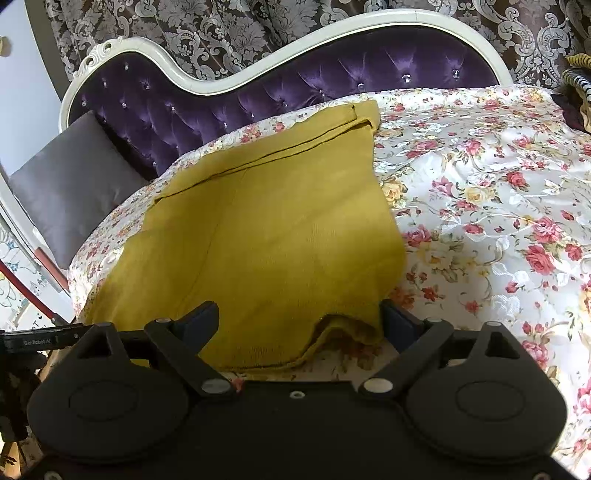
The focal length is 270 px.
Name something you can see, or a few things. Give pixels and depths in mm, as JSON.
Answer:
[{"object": "hem", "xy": [350, 332], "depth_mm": 142}, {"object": "grey cushion", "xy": [70, 181], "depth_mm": 577}]

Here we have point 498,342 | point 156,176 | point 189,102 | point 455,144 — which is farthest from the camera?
point 156,176

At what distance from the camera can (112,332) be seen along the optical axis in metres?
0.075

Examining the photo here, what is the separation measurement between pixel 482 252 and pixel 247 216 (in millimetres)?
243

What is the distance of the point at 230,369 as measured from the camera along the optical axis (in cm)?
15.9

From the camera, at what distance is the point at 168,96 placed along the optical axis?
0.705 meters

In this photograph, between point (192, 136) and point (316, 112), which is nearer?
point (316, 112)

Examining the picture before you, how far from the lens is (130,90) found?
67.8 centimetres

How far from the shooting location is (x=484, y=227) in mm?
186

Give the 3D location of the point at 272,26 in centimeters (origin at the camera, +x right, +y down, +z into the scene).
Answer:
(-6.6, -57.1, 56.0)

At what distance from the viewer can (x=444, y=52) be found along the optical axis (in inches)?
15.33

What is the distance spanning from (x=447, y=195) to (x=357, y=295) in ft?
0.474

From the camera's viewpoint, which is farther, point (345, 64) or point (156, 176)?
point (156, 176)

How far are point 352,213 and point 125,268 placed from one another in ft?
1.099

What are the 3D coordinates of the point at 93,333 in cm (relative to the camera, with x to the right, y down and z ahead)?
(-6.9, 3.1, 7.2)

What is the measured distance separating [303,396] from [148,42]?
1010 millimetres

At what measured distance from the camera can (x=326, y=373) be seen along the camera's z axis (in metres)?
0.134

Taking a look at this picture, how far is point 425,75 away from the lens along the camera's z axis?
0.432 meters
